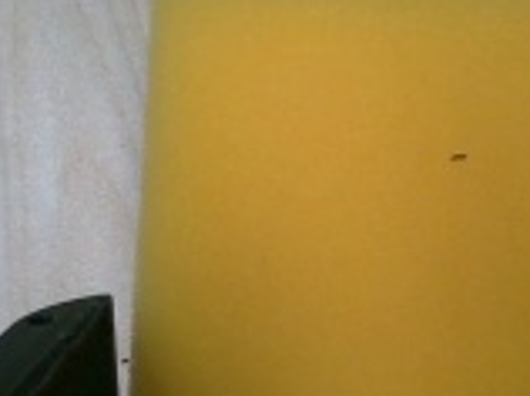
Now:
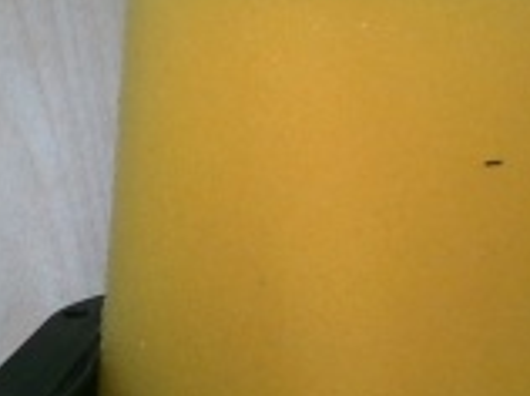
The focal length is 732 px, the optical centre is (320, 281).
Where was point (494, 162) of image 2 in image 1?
moved
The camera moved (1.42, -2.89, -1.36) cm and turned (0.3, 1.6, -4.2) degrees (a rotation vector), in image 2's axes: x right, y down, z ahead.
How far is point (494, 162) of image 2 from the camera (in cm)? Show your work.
Match in image 1: it moved, so can't triangulate
Depth ≈ 7.8 cm
